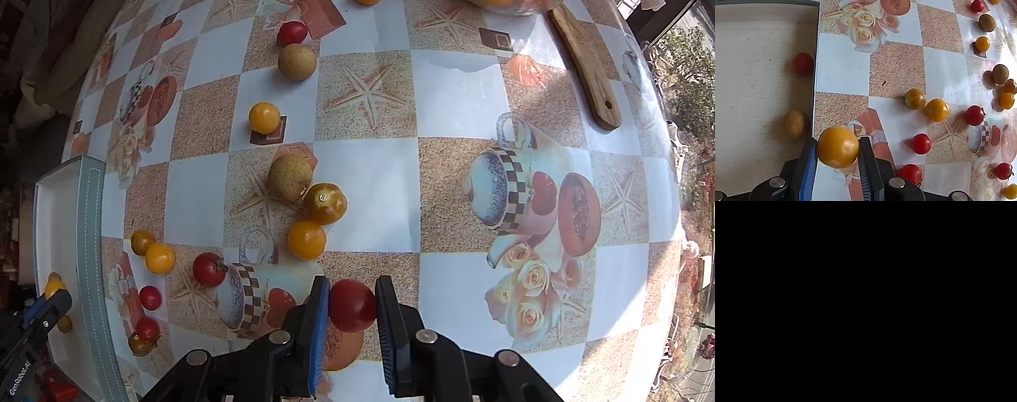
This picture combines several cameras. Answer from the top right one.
Width-wise, the red tomato at (802,63) comes in at 2 cm.
From the viewpoint of this photo, the yellow-orange tomato at (837,146) is 11 cm away.
